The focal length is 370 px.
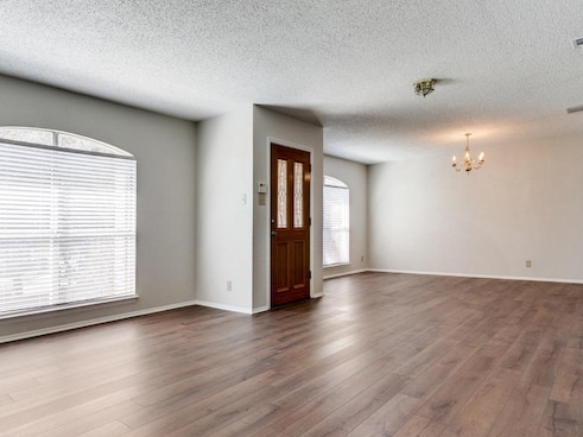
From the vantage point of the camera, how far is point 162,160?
16.8ft

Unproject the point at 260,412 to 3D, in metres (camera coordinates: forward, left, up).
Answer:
(2.08, 0.18, -1.12)

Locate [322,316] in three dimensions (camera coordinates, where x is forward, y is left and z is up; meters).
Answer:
(4.45, -0.38, -1.20)

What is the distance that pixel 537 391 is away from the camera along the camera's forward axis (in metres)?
2.25

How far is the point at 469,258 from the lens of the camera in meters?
7.68

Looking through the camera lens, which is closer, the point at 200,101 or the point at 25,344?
the point at 25,344

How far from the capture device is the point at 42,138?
160 inches

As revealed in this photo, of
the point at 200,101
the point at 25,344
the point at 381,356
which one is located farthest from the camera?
the point at 200,101

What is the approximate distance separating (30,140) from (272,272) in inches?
120

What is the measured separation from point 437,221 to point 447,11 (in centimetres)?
603

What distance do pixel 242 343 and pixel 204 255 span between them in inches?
84.9

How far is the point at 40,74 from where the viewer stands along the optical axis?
3829mm

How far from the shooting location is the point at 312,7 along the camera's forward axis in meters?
2.76

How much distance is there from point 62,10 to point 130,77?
1.16 metres

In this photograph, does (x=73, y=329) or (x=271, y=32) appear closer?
(x=271, y=32)

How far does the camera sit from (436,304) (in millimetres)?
4987

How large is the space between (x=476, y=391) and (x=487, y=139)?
229 inches

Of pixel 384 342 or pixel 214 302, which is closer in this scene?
pixel 384 342

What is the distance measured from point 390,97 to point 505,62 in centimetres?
133

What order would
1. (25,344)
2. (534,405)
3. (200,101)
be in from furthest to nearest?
(200,101) > (25,344) > (534,405)

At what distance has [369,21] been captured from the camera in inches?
115

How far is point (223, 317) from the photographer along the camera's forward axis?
4.50 meters

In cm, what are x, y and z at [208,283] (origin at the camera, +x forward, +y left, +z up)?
(527, 117, -93)
